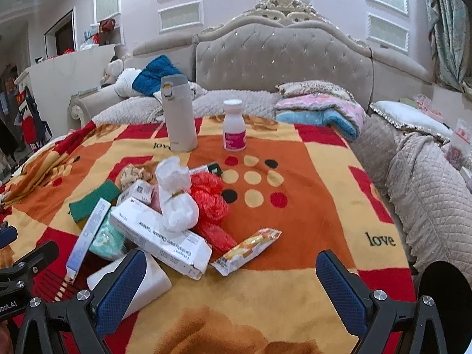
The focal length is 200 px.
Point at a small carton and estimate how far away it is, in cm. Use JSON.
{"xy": [185, 252], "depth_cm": 21.2}
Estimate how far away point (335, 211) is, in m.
0.272
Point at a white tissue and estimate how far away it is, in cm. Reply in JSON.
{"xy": [180, 210], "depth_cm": 22.0}
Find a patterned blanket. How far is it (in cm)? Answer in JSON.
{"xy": [265, 324], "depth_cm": 16.6}
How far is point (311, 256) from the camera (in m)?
0.222
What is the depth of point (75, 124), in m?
1.373
